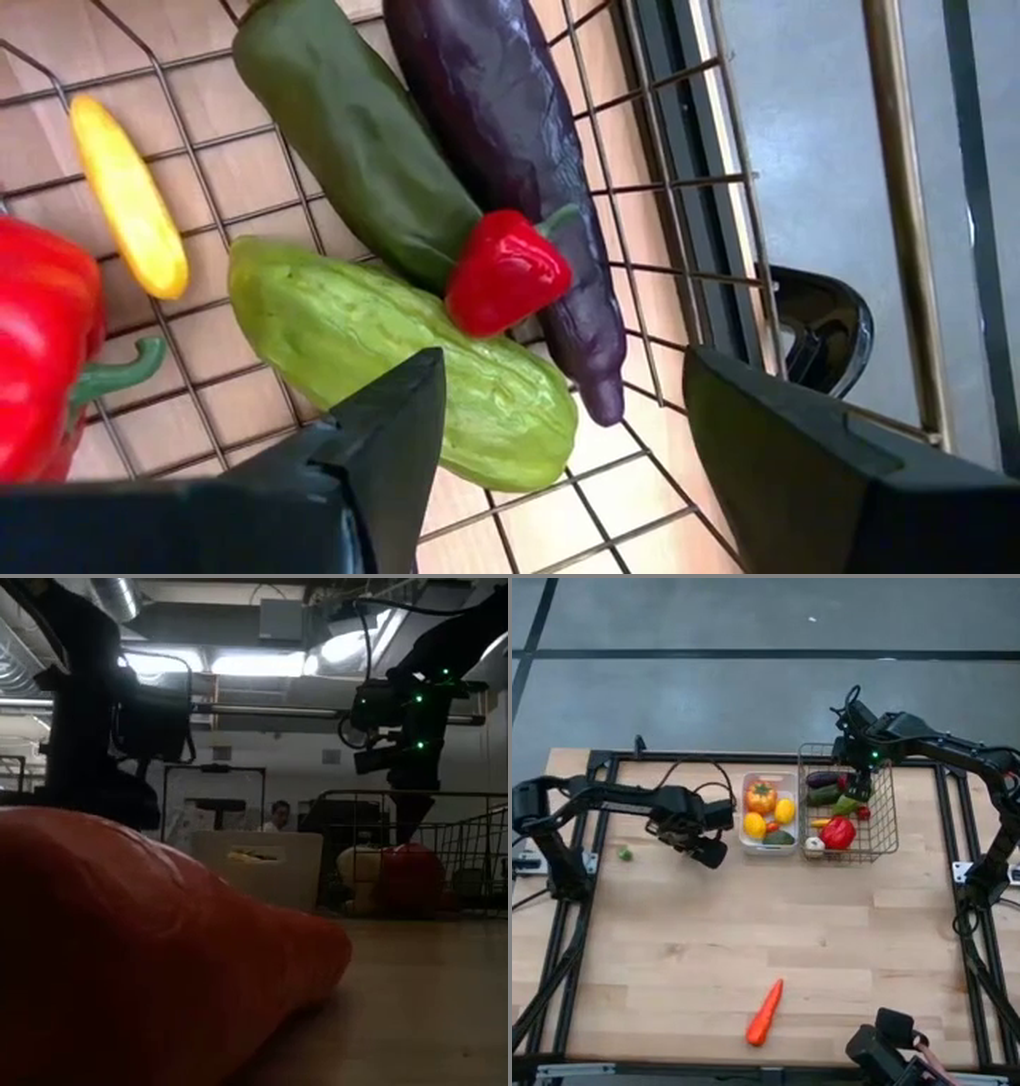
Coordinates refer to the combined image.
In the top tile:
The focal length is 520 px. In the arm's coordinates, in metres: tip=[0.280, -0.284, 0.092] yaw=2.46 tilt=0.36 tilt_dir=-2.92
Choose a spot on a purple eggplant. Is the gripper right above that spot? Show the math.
Purple eggplant: pixel (502, 160)
Going straight down, the gripper lands at: (504, 335)
Offset right in the image ≈ 0.001 m
Offset up in the image ≈ 0.053 m
Image right, in the arm's axes = (cos(yaw), sin(yaw)) = (cos(2.46), sin(2.46)) = (-0.777, 0.630)
Image up, in the arm's axes = (-sin(yaw), cos(yaw)) = (-0.630, -0.777)
Move = offset right × image right + offset up × image up = 0.001 × (-0.777, 0.630) + 0.053 × (-0.630, -0.777) = (-0.034, -0.041) m
Target = tip + move = (0.280, -0.284) + (-0.034, -0.041) = (0.246, -0.325) m
Length of the move = √((-0.034)² + (-0.041)²) = 0.053 m
Lined up (within 0.02 m)? 0.053 ≥ 0.02, so no
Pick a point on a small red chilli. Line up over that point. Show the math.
Small red chilli: pixel (509, 267)
Going straight down, the gripper lands at: (504, 335)
Offset right in the image ≈ -0.002 m
Offset up in the image ≈ 0.022 m
Image right, in the arm's axes = (cos(yaw), sin(yaw)) = (cos(2.46), sin(2.46)) = (-0.777, 0.630)
Image up, in the arm's axes = (-sin(yaw), cos(yaw)) = (-0.630, -0.777)
Move = offset right × image right + offset up × image up = -0.002 × (-0.777, 0.630) + 0.022 × (-0.630, -0.777) = (-0.012, -0.018) m
Target = tip + move = (0.280, -0.284) + (-0.012, -0.018) = (0.268, -0.302) m
Length of the move = √((-0.012)² + (-0.018)²) = 0.022 m
Lined up before the move (within 0.02 m)? 0.022 ≥ 0.02, so no
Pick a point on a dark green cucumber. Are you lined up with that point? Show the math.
Dark green cucumber: pixel (354, 136)
Going straight down, the gripper lands at: (504, 335)
Offset right in the image ≈ -0.043 m
Offset up in the image ≈ 0.059 m
Image right, in the arm's axes = (cos(yaw), sin(yaw)) = (cos(2.46), sin(2.46)) = (-0.777, 0.630)
Image up, in the arm's axes = (-sin(yaw), cos(yaw)) = (-0.630, -0.777)
Move = offset right × image right + offset up × image up = -0.043 × (-0.777, 0.630) + 0.059 × (-0.630, -0.777) = (-0.004, -0.073) m
Target = tip + move = (0.280, -0.284) + (-0.004, -0.073) = (0.276, -0.357) m
Length of the move = √((-0.004)² + (-0.073)²) = 0.073 m
Lined up (within 0.02 m)? 0.073 ≥ 0.02, so no
